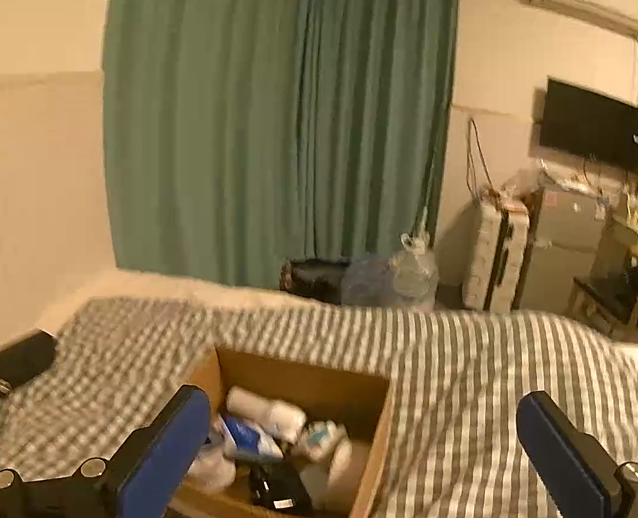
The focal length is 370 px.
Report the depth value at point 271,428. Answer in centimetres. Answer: 40.0
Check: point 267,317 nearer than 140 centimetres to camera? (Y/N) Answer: Y
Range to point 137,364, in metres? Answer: 0.525
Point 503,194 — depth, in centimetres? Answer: 190.0
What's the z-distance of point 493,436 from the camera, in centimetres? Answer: 33.0
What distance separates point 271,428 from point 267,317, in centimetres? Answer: 25.6
